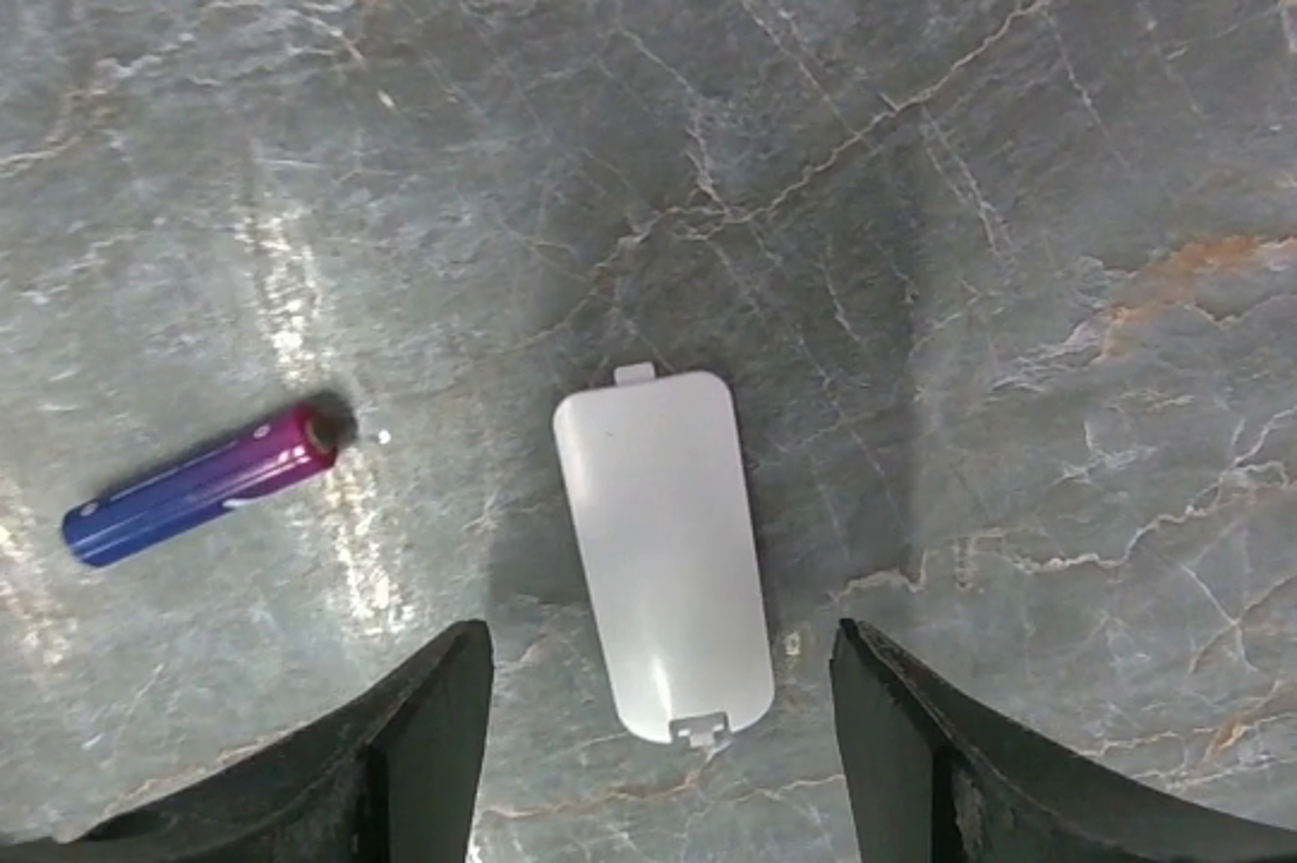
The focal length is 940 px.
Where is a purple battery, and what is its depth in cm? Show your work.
Position in the image: (284, 451)
Edge pixels: (71, 549), (334, 427)
Span in the image = √((334 - 71)² + (549 - 427)²) = 290 px
True span ≈ 4.5 cm
Depth = focal length · true span / span in the image = 940 · 4.5 / 290 = 14.6 cm
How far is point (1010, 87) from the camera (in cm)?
12.8
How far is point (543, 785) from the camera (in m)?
0.173
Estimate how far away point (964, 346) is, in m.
0.142
